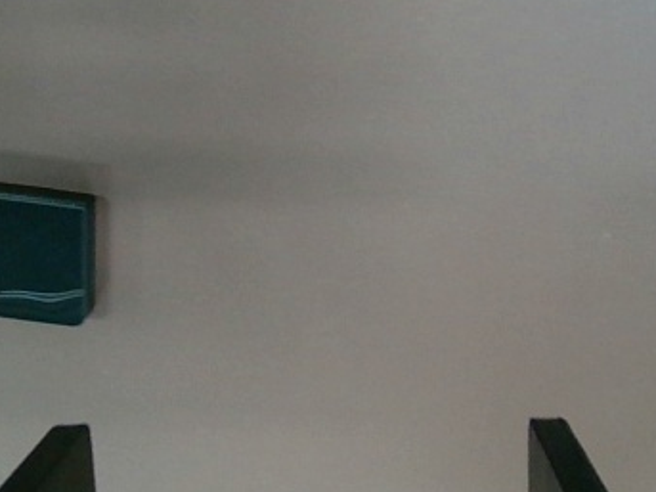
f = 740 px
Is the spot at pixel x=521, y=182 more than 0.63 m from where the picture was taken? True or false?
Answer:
false
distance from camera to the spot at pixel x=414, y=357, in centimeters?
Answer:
47.6 cm
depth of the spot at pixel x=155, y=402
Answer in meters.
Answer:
0.510 m
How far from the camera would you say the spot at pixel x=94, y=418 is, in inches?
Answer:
20.4 in
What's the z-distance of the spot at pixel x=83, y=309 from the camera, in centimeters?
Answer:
46.8 cm
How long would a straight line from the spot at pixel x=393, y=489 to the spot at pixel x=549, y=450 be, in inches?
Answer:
15.8 in
